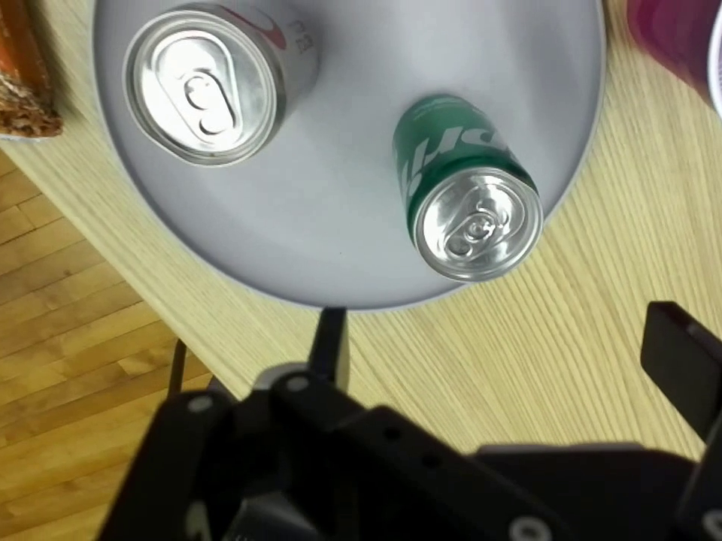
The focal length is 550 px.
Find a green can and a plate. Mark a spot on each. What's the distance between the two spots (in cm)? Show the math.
Green can: at (469, 192), depth ~ 21.4 cm
Plate: at (289, 216), depth ~ 33.4 cm
Offset in the image plane ~ 9.3 cm
Depth offset = 33.4 - 21.4 = 12.0 cm
Total distance = sqrt(offset in the image plane**2 + depth offset**2) = sqrt(9.3**2 + 12.0**2) = 15.2 cm
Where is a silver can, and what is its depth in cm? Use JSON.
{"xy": [222, 57], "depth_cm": 19.2}
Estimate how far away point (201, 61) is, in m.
0.19
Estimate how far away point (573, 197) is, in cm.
33.5
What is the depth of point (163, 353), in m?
1.34
